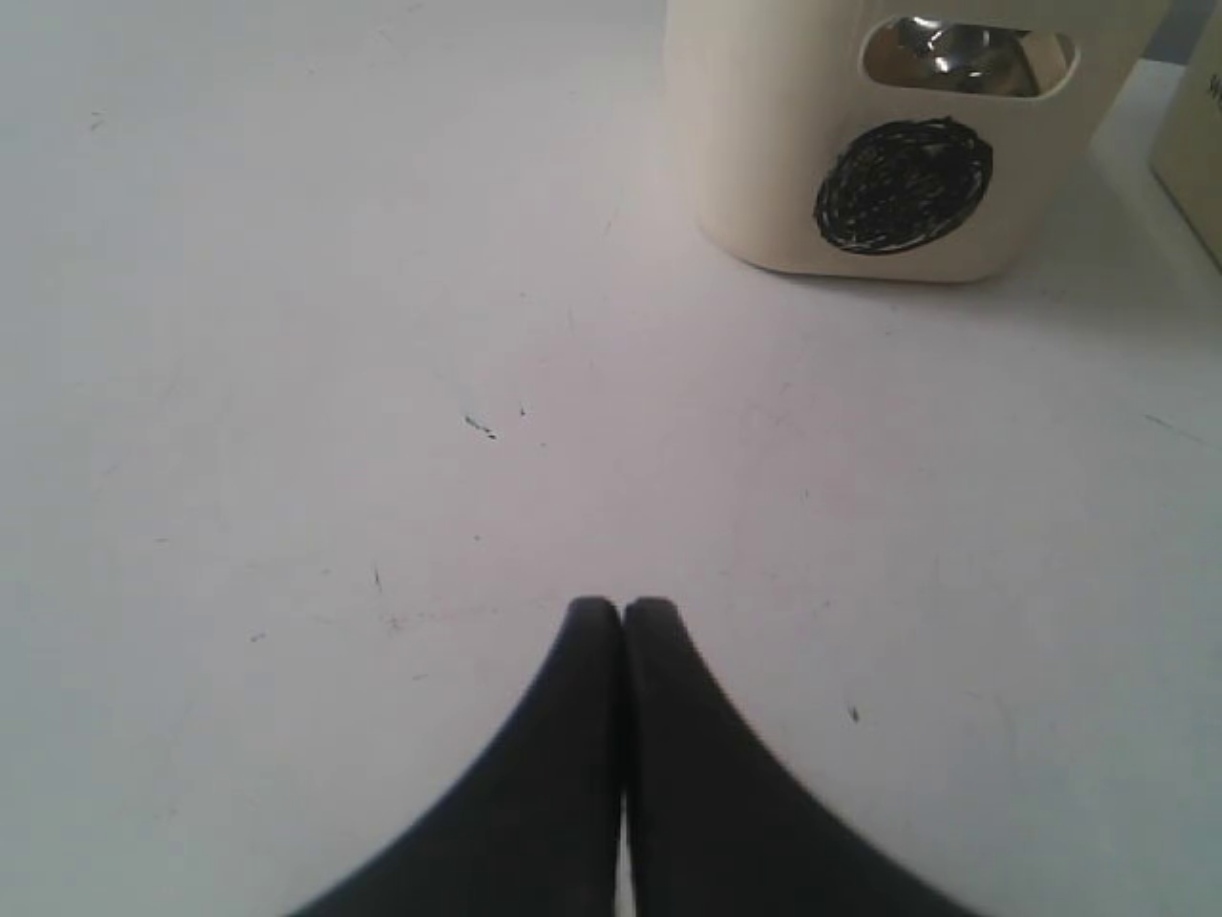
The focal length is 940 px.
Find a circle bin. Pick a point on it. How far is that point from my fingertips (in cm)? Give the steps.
Where the fingertips would meet: at (620, 666), depth ≈ 12.0 cm
Circle bin: at (863, 138), depth ≈ 35.4 cm
Ahead = object depth - fingertip depth = 35.4 - 12.0 = 23.4 cm
Right of the fingertips ≈ 9.4 cm
Down from the fingertips ≈ -13.6 cm
Total distance = sqrt(ahead^2 + right^2 + down^2) = sqrt(23.4^2 + 9.4^2 + (-13.6)^2) = 28.7 cm
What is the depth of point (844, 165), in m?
0.36
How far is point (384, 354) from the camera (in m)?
0.34
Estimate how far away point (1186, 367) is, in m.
0.40
